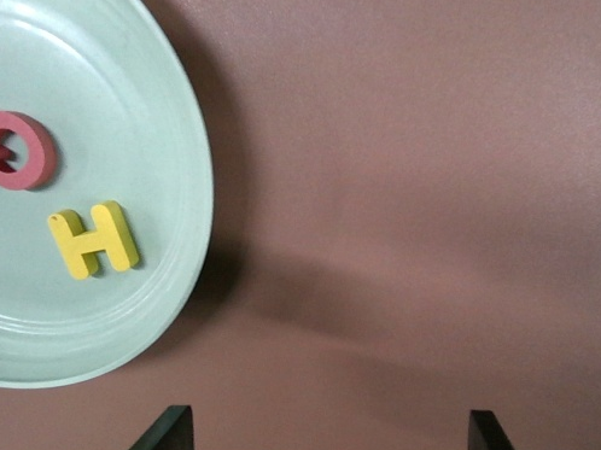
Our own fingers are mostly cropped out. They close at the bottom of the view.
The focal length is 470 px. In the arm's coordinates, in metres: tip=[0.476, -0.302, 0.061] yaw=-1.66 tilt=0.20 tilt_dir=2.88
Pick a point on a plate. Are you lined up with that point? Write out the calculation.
Plate: at (71, 52)
Going straight down, the gripper lands at: (344, 343)
Error right in the image ≈ -0.108 m
Error up in the image ≈ 0.134 m
Image right, in the arm's axes = (cos(yaw), sin(yaw)) = (cos(-1.66), sin(-1.66)) = (-0.089, -0.996)
Image up, in the arm's axes = (-sin(yaw), cos(yaw)) = (0.996, -0.089)
Move = error right × image right + error up × image up = -0.108 × (-0.089, -0.996) + 0.134 × (0.996, -0.089) = (0.143, 0.096) m
Goal = tip + move = (0.476, -0.302) + (0.143, 0.096) = (0.619, -0.206) m
Length of the move = √(0.143² + 0.096²) = 0.172 m
Lined up (within 0.02 m)? 0.172 ≥ 0.02, so no
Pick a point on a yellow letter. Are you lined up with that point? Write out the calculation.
Yellow letter: at (80, 244)
Going straight down, the gripper lands at: (344, 343)
Error right in the image ≈ -0.116 m
Error up in the image ≈ 0.054 m
Image right, in the arm's axes = (cos(yaw), sin(yaw)) = (cos(-1.66), sin(-1.66)) = (-0.089, -0.996)
Image up, in the arm's axes = (-sin(yaw), cos(yaw)) = (0.996, -0.089)
Move = error right × image right + error up × image up = -0.116 × (-0.089, -0.996) + 0.054 × (0.996, -0.089) = (0.064, 0.111) m
Goal = tip + move = (0.476, -0.302) + (0.064, 0.111) = (0.540, -0.191) m
Length of the move = √(0.064² + 0.111²) = 0.128 m
Lined up (within 0.02 m)? 0.128 ≥ 0.02, so no
